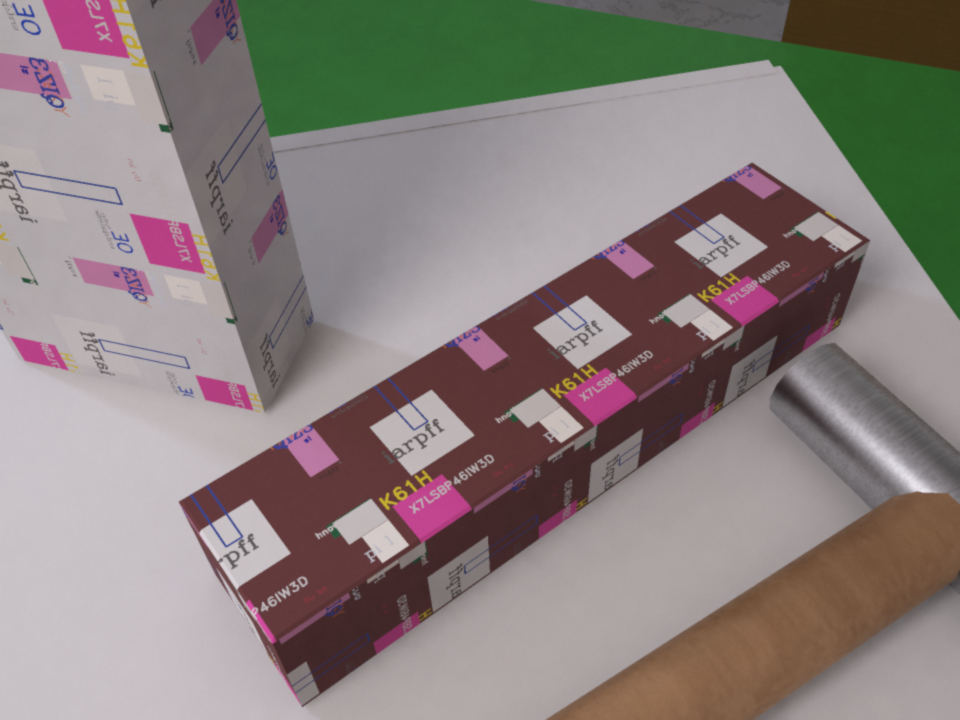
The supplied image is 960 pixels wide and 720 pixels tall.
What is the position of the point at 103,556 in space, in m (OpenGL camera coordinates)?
(-0.104, -0.054, -0.275)

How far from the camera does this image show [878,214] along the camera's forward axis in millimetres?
352

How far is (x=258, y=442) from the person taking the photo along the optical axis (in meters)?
0.30

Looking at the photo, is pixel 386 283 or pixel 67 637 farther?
pixel 386 283

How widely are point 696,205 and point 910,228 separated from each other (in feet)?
2.21

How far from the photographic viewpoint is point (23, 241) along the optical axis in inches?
10.68

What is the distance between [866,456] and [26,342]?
0.25 meters

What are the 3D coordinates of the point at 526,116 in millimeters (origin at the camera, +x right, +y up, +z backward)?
(18, 97, -396)

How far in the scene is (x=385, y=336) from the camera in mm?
324

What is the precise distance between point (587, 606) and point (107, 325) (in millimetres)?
159

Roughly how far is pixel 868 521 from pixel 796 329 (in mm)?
69

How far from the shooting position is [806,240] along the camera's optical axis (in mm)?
290

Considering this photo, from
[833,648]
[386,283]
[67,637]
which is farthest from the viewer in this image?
[386,283]

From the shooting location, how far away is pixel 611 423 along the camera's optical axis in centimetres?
25.6

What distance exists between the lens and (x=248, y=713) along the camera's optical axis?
246 millimetres

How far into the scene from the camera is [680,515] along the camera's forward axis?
27.7 cm

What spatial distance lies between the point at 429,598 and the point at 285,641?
0.146 ft

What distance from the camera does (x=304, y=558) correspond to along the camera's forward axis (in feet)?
0.75

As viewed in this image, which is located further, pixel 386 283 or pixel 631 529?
pixel 386 283

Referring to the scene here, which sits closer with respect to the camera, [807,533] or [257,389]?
[807,533]

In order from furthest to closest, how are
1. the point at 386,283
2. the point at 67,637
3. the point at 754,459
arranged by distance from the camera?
the point at 386,283, the point at 754,459, the point at 67,637

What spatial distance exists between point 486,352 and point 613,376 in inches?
1.35

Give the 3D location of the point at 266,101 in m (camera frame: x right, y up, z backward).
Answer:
(-0.224, 0.272, -1.046)
